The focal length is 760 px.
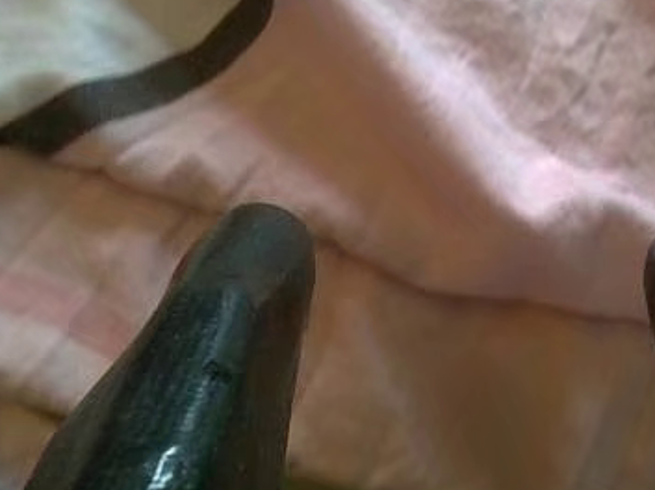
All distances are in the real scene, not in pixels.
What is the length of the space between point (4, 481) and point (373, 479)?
2.88 inches

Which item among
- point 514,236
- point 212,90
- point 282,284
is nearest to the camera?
point 282,284

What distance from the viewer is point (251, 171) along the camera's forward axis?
166 millimetres

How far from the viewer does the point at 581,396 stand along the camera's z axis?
158 mm

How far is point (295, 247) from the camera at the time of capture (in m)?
0.099

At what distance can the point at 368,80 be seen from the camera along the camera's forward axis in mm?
164

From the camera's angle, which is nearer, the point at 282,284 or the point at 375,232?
the point at 282,284

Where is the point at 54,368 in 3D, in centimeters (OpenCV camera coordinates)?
(-5.3, 2.4, 15.6)

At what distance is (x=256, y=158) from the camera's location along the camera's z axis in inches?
6.58

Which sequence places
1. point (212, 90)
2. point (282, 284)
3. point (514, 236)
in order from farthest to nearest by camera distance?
point (212, 90) → point (514, 236) → point (282, 284)

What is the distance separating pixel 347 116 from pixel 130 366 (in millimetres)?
107

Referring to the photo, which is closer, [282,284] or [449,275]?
[282,284]

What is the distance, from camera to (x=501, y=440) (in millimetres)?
163

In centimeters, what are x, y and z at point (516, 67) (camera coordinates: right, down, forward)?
(4.5, -4.3, 17.4)

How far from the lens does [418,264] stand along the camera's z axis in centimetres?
16.0

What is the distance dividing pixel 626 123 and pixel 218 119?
9.5 cm

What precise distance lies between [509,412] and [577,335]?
0.90 inches

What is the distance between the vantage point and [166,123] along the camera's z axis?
16.9 centimetres

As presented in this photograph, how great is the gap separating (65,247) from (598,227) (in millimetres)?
111

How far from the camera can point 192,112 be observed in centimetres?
17.1

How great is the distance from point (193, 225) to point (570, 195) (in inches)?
3.19

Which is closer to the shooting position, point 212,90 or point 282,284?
point 282,284

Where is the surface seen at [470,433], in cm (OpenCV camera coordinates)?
(3.1, 4.2, 16.4)
